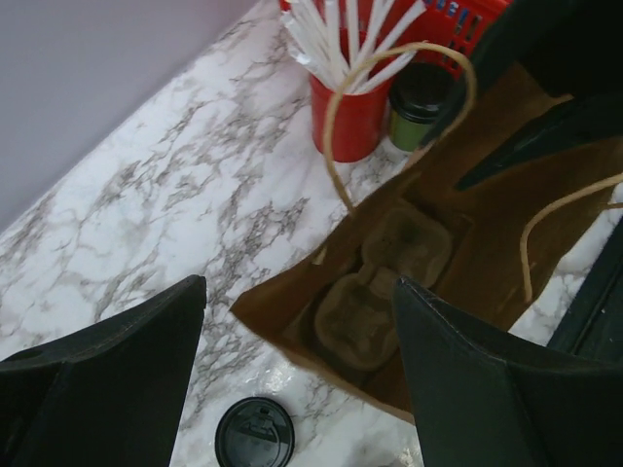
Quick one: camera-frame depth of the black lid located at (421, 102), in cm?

48.3

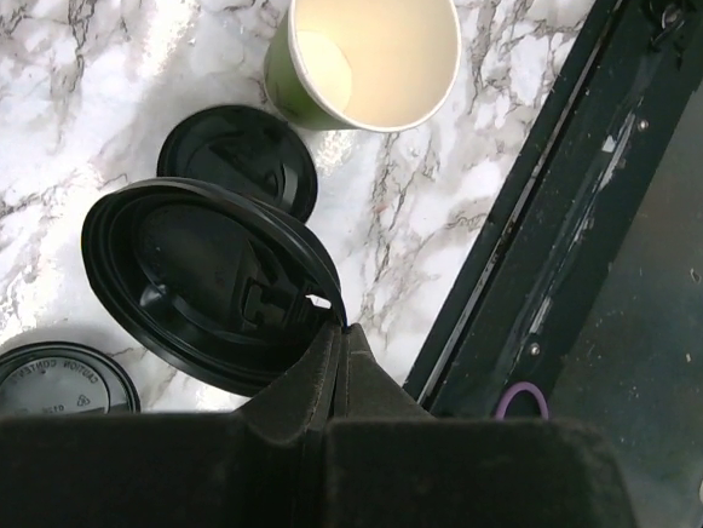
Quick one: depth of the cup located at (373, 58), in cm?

28.8

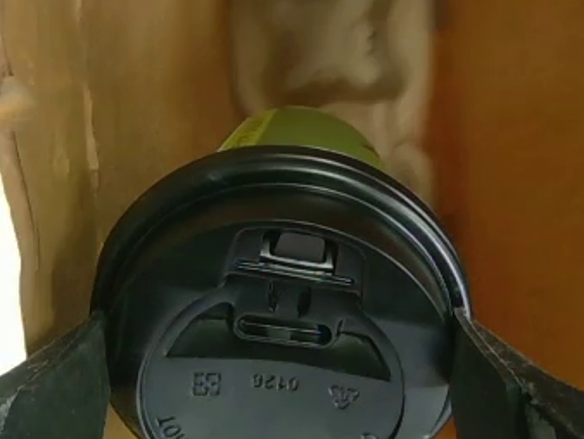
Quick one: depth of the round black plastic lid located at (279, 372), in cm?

13.7

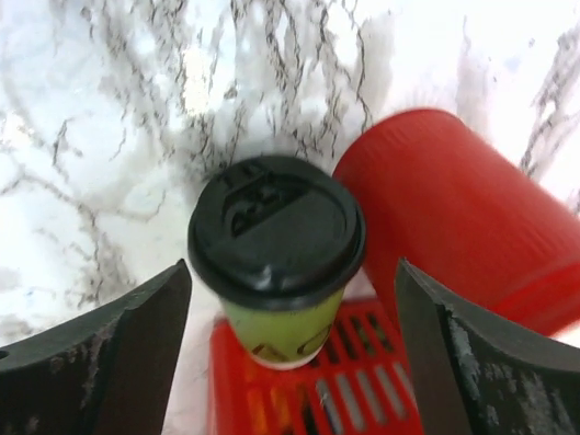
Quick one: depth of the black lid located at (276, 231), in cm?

20.5

